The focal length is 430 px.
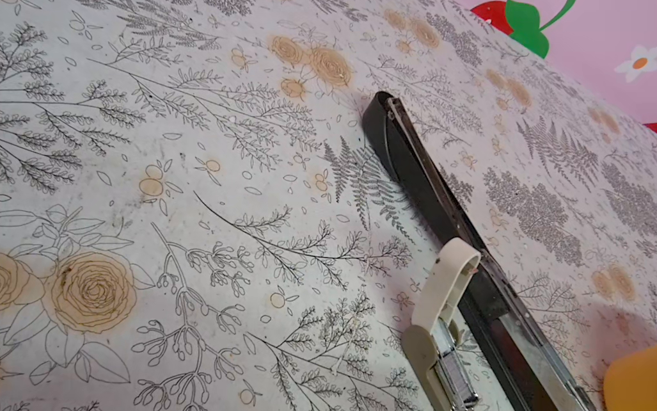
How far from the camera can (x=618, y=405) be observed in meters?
0.33

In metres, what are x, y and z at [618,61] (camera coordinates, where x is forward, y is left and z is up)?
(0.701, -0.444, 0.201)

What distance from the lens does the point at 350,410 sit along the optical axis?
0.24 meters

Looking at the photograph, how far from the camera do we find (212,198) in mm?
261

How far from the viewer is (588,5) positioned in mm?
639

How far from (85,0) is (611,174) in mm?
615

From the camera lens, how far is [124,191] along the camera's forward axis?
0.23 metres

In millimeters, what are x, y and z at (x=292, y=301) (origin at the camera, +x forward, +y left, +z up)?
(253, 22, -55)

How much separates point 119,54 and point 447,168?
0.28m

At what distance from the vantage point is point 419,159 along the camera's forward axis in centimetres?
33.7

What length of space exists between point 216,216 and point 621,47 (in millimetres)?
698

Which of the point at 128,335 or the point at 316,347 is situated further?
the point at 316,347

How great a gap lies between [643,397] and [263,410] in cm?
29.0

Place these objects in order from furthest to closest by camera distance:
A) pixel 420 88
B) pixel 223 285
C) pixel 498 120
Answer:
1. pixel 498 120
2. pixel 420 88
3. pixel 223 285

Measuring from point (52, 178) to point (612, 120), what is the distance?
2.437ft

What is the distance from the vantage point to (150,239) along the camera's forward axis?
0.748 ft

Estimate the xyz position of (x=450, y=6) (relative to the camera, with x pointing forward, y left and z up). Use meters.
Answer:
(0.581, -0.153, 0.233)

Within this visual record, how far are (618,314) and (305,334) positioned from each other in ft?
1.16

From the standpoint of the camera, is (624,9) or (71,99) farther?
(624,9)

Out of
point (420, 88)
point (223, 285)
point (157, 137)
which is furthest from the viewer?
point (420, 88)

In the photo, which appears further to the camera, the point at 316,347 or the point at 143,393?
the point at 316,347

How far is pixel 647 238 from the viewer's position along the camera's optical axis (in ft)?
1.79

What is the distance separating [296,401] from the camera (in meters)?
0.22
